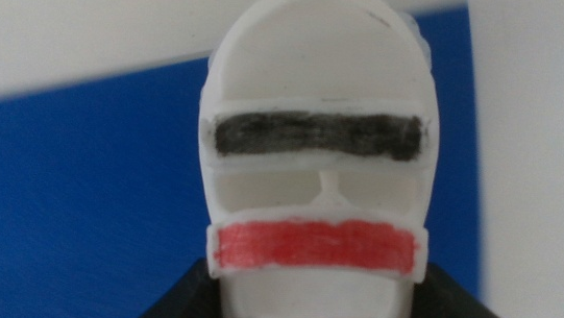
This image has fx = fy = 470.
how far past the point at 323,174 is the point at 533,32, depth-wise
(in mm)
About 53 millimeters.

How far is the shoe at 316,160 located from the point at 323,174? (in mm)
About 3 millimeters.

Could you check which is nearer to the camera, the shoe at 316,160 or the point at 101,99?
The shoe at 316,160.

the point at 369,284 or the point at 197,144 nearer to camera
The point at 369,284.

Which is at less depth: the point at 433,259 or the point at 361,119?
The point at 361,119.

